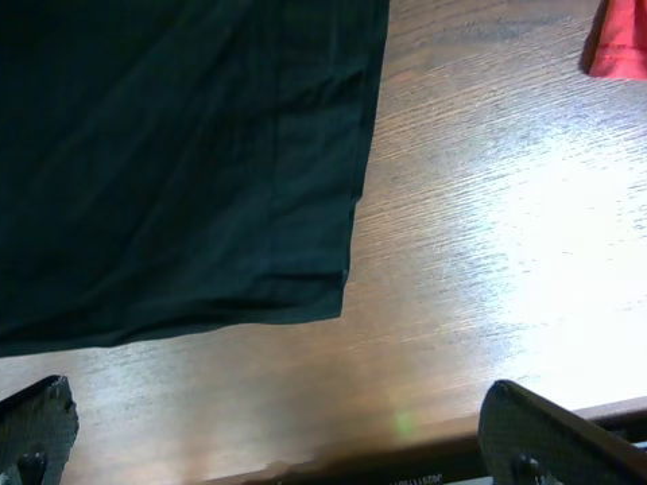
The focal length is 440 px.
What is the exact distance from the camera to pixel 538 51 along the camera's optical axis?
9.33 inches

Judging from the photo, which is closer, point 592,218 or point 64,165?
point 64,165

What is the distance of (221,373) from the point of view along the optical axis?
0.344m

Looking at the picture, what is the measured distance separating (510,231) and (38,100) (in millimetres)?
296

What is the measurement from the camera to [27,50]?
0.734 feet

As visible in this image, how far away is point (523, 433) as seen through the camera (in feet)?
0.275

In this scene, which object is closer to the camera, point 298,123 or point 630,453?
point 630,453

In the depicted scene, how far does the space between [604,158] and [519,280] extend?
0.089 metres

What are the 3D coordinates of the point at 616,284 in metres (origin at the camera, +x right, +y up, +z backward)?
(0.193, -0.028, -0.310)

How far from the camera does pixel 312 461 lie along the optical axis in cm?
39.8

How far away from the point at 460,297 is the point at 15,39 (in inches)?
12.39

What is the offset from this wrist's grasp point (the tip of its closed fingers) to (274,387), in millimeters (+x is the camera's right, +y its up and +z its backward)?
(-30, -83, -257)

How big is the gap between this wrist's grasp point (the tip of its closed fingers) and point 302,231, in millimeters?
192

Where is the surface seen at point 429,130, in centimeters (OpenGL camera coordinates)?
(5.9, 6.4, -25.4)

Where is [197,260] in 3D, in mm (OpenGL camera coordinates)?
(-84, -12, -285)

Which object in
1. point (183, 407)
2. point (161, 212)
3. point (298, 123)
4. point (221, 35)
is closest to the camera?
point (221, 35)

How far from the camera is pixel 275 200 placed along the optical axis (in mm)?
271

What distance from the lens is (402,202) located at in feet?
0.905

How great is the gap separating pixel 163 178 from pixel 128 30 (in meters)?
0.084

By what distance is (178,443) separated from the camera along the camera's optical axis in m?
0.385

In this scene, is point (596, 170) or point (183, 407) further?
point (183, 407)

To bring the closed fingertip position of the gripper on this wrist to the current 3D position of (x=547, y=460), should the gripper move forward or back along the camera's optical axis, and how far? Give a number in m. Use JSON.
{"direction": "back", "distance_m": 0.017}

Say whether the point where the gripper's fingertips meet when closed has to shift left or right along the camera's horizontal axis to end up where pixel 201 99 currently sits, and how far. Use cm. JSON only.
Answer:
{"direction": "left", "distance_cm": 5.9}

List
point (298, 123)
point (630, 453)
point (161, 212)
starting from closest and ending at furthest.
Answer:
point (630, 453) < point (298, 123) < point (161, 212)

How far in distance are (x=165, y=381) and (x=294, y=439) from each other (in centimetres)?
12.5

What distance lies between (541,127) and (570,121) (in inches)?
0.61

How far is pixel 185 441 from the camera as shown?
0.383 m
